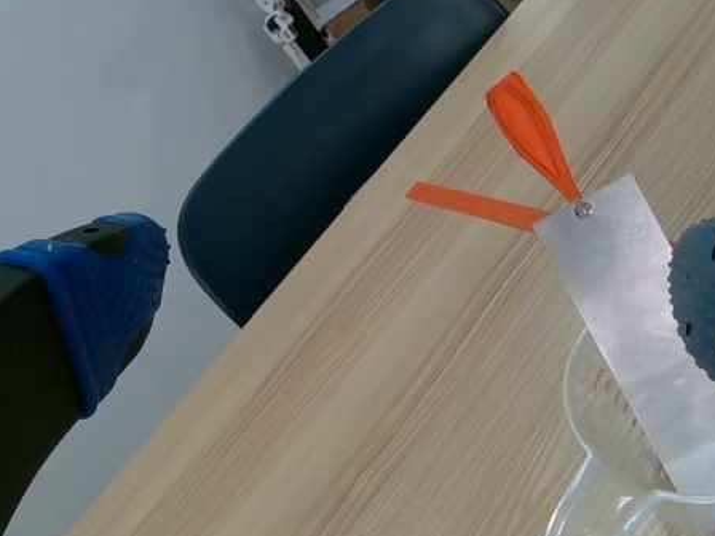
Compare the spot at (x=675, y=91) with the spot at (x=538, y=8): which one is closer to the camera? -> The spot at (x=675, y=91).
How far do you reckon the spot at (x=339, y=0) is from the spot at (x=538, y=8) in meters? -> Around 1.447m.
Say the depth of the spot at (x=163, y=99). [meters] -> Around 1.538m.
